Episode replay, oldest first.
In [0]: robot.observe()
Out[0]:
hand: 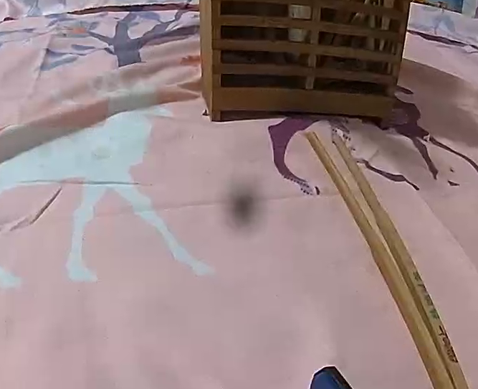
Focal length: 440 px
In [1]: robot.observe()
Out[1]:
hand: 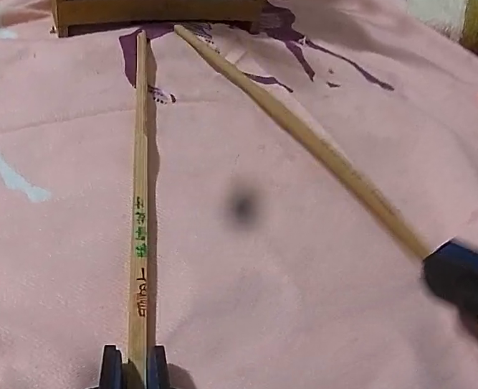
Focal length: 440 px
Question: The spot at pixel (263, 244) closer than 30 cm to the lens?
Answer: yep

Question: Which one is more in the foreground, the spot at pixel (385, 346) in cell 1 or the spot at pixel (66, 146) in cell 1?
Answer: the spot at pixel (385, 346) in cell 1

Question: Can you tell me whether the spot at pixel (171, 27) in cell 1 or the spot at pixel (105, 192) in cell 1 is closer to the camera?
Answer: the spot at pixel (105, 192) in cell 1

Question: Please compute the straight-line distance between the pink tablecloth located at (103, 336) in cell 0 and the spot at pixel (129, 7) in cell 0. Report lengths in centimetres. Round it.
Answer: 52 cm

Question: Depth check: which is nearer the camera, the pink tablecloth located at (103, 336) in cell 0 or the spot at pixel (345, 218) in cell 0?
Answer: the pink tablecloth located at (103, 336) in cell 0

